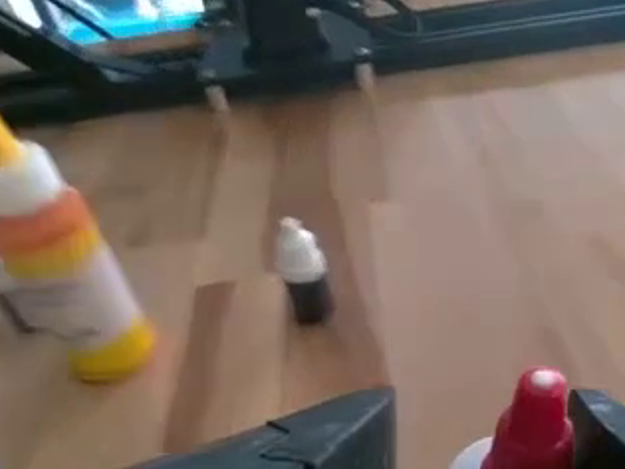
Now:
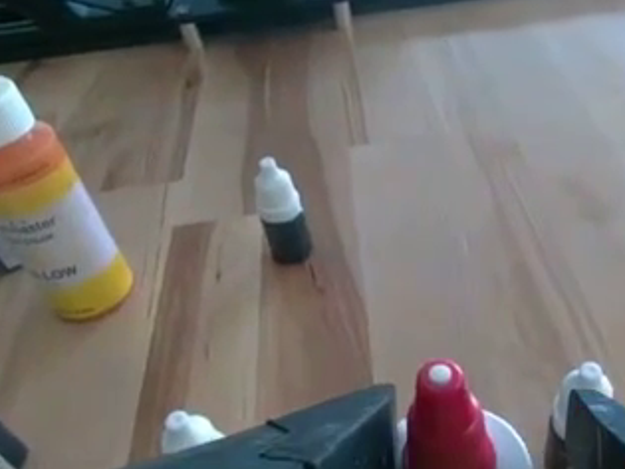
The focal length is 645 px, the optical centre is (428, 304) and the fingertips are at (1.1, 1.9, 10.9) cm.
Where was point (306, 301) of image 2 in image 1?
[328, 362]
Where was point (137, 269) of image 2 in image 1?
[159, 329]
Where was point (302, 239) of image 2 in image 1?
[324, 299]
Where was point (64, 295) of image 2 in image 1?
[85, 356]
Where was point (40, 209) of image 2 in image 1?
[65, 270]
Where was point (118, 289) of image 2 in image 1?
[139, 349]
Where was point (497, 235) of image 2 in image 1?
[521, 294]
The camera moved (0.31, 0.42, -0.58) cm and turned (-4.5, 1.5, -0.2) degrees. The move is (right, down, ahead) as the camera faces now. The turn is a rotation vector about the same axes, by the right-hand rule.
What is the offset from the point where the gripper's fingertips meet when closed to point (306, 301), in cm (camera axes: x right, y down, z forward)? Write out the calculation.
Same point in image 1: (328, 362)
Lens distortion: small
Corrected for the turn = (328, 362) rotated by (4.5, -1.5, 0.2) degrees = (311, 311)
Shift in y = 311 - 301 = 10 px
Pixels from centre = 311 - 304 = 7 px
Depth = (focal length × move down - pixels from centre × move ahead) / shift = (645 × 0.42 - 7 × (-0.58)) / 10 = (270.9 - (-4.06)) / 10 = 274.96 / 10 = 27.5 cm
Right of the camera = (x - centre x) × depth / focal length = (306 - 428) × 27.5 / 645 = -5.2 cm
Down from the camera = (y - centre y) × depth / focal length = (301 - 304) × 27.5 / 645 = -0.1 cm
From the fingertips = (right, down, depth) - fingertips = (-5.2, -0.1, 27.5) - (1.1, 1.9, 10.9) = (-6.3, -2.0, 16.6) cm
Between the fingers? no
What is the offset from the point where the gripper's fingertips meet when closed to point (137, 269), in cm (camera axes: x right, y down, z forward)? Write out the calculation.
Same point in image 1: (159, 329)
Lens distortion: small
Corrected for the turn = (159, 329) rotated by (4.5, -1.5, 0.2) degrees = (139, 277)
Shift in y = 277 - 269 = 8 px, too small to triangulate
Depth ≈ 29.5 cm
Right of the camera = (x - centre x) × depth / focal length = (137 - 428) × 29.5 / 645 = -13.3 cm
Down from the camera = (y - centre y) × depth / focal length = (269 - 304) × 29.5 / 645 = -1.6 cm
From the fingertips = (right, down, depth) - fingertips = (-13.3, -1.6, 29.5) - (1.1, 1.9, 10.9) = (-14.4, -3.5, 18.6) cm
Between the fingers? no
